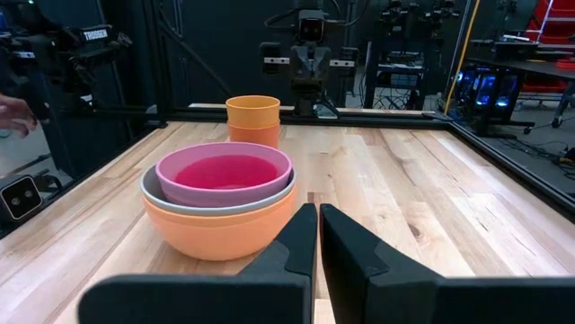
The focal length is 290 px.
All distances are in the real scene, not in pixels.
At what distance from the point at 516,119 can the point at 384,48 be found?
2.010m

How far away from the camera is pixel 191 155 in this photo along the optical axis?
373mm

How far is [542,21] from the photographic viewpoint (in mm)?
3073

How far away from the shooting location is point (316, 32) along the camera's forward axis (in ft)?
1.751

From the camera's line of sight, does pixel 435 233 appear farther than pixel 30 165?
No

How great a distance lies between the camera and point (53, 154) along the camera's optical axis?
7.118 feet

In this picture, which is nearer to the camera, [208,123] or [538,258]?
[538,258]

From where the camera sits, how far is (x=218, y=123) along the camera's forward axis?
2.474ft

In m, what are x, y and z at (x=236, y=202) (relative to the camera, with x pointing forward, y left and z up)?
(0.274, 0.049, -0.035)

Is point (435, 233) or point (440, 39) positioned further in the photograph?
point (440, 39)

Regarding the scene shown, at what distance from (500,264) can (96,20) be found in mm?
1816

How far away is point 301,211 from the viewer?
0.096m

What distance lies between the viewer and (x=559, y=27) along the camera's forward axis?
3.091 m

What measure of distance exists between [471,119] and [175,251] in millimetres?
3519

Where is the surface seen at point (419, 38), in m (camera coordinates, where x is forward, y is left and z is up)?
(2.378, -1.070, 1.036)

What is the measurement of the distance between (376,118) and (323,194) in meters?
0.411

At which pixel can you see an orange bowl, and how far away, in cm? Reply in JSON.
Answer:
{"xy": [220, 229], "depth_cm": 27.4}

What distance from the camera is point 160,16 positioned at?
66.8 centimetres
